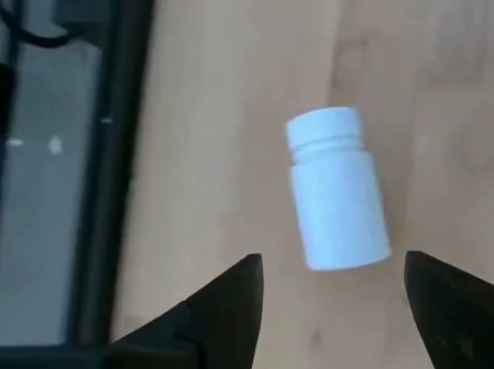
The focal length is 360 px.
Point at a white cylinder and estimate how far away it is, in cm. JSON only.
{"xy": [333, 175], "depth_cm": 15.6}
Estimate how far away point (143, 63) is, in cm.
21.3
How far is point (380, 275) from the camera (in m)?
0.184
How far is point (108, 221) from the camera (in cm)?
20.5
